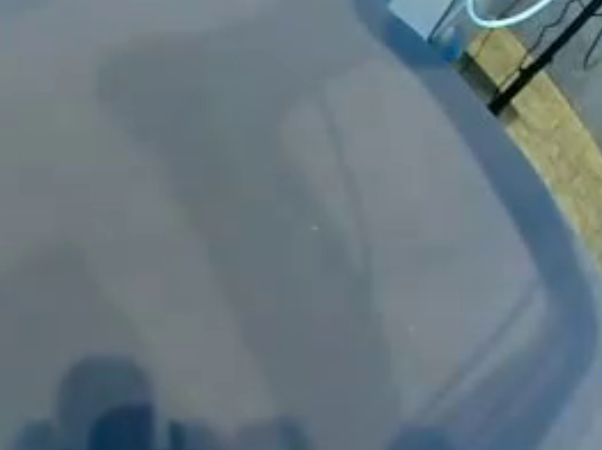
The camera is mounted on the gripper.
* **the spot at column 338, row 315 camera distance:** 40.1 centimetres
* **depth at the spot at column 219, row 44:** 47.9 centimetres
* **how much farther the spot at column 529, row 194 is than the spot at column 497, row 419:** 13.0 centimetres
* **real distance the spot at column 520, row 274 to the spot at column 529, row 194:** 11.2 centimetres
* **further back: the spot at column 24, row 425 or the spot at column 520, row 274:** The spot at column 520, row 274
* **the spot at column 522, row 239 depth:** 51.8 centimetres
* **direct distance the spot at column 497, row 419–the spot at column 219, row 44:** 45.8 centimetres
